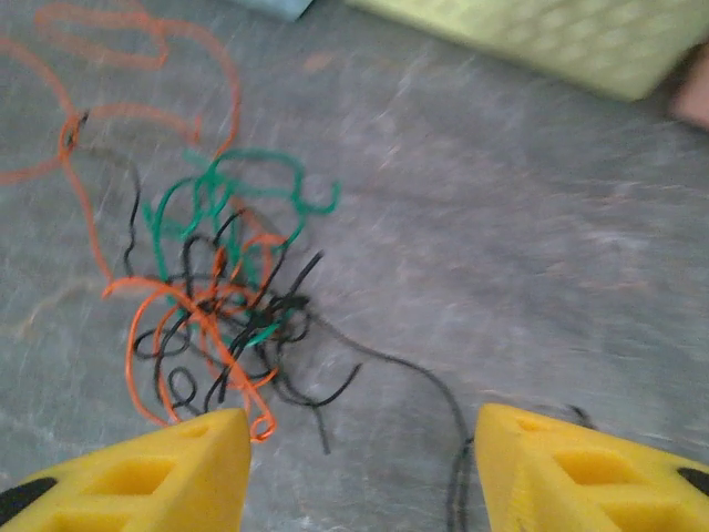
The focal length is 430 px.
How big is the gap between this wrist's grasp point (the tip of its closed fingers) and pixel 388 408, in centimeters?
11.8

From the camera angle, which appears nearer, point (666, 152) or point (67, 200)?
point (666, 152)

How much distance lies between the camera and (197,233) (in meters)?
0.248

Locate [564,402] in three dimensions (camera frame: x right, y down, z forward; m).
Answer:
(0.094, 0.064, 0.197)

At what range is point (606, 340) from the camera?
0.202 m

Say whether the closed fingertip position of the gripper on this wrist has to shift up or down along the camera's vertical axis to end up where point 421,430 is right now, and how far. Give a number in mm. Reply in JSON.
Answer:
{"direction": "down", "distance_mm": 43}

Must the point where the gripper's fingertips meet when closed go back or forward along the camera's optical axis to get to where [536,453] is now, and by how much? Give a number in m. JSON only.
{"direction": "back", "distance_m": 0.025}

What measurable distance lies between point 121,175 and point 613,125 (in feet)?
0.953

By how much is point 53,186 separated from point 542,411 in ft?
1.021

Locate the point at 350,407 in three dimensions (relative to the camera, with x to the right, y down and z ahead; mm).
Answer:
(-4, 70, 208)

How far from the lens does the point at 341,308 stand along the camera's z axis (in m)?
0.224

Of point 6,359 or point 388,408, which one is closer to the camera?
point 388,408

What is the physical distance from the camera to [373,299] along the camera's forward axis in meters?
0.223

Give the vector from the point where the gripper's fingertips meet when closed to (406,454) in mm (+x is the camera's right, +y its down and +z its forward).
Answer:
(21, 53, 105)

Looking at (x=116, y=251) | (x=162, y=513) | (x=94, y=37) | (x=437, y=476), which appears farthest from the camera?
(x=94, y=37)

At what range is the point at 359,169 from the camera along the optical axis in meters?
0.248

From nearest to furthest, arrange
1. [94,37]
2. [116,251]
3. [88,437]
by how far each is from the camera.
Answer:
[88,437], [116,251], [94,37]

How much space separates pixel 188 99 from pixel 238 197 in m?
0.084

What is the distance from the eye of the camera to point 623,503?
0.058 meters

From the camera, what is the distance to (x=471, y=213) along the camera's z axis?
0.231m

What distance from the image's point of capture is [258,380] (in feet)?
0.714

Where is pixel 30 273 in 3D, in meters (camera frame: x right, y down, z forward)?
(-0.195, 0.006, 0.255)

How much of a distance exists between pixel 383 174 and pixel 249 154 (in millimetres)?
83

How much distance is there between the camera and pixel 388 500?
19.3 centimetres

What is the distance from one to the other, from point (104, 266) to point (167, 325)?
0.057m

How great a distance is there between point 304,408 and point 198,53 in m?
0.242
